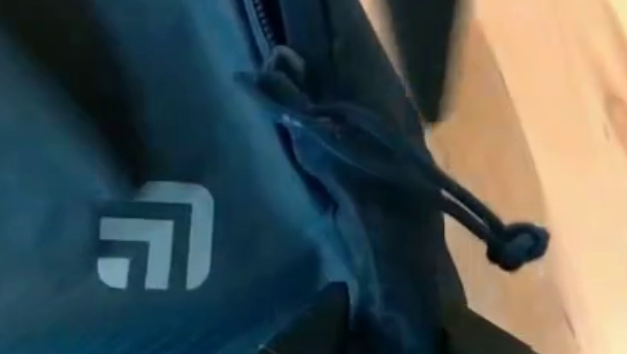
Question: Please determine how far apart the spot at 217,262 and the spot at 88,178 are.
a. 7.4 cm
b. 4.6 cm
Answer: b

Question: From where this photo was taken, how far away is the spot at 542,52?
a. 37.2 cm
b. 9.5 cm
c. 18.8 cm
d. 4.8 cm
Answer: c

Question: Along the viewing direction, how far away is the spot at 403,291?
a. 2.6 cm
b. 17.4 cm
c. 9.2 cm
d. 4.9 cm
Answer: c

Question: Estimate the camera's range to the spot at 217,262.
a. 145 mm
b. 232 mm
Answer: a

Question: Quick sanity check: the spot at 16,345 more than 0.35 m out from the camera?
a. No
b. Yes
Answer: a

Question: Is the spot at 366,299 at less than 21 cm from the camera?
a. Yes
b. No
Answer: a

